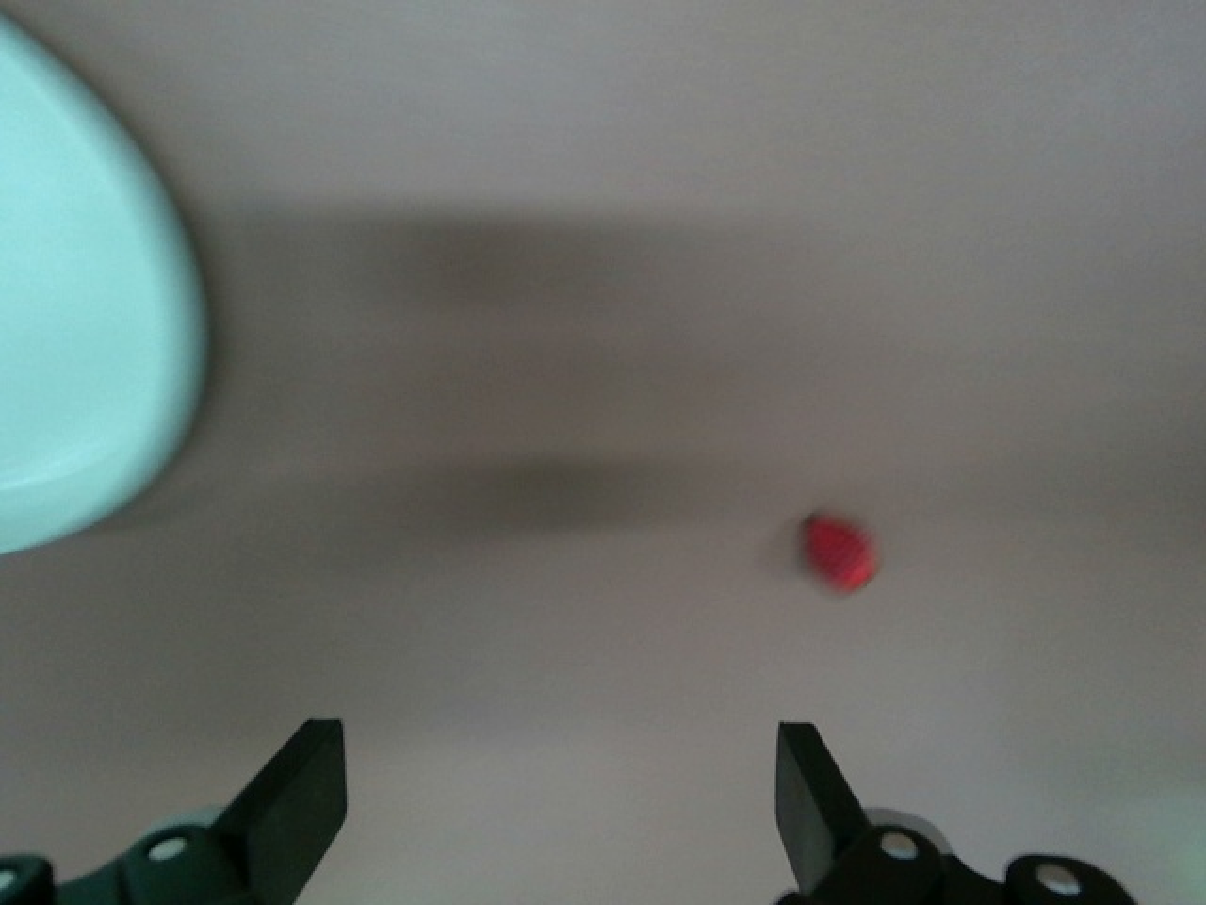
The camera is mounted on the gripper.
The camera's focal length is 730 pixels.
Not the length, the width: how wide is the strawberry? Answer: 4.1 cm
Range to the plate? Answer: 25.7 cm
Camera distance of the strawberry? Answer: 33.8 cm
